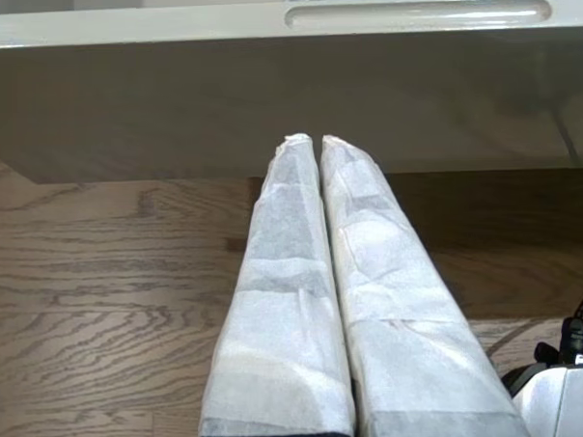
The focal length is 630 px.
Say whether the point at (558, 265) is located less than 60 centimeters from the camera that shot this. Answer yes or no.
No.
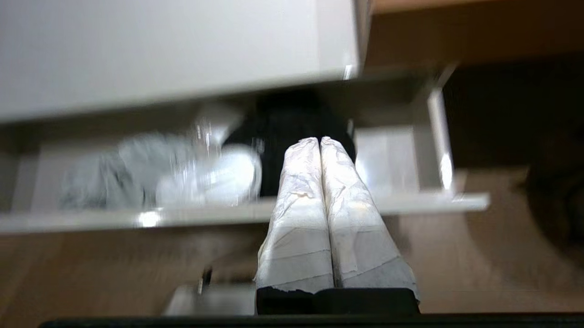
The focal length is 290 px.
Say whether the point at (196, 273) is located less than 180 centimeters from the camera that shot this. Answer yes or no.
Yes.
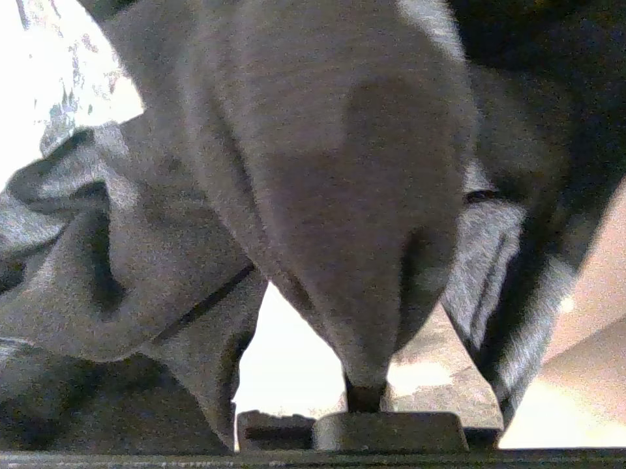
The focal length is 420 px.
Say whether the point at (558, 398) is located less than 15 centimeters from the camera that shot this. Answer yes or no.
No.
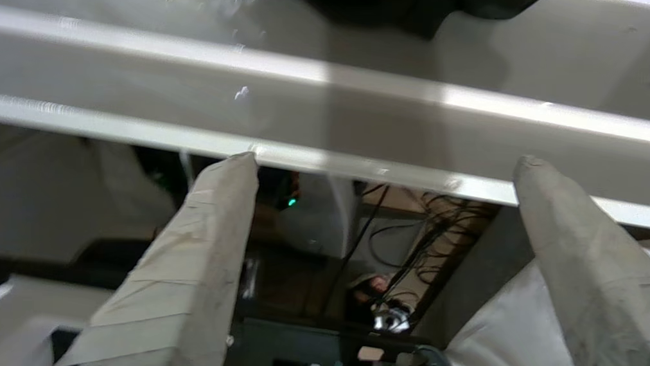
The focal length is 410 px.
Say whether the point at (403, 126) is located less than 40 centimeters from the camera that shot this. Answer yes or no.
Yes.
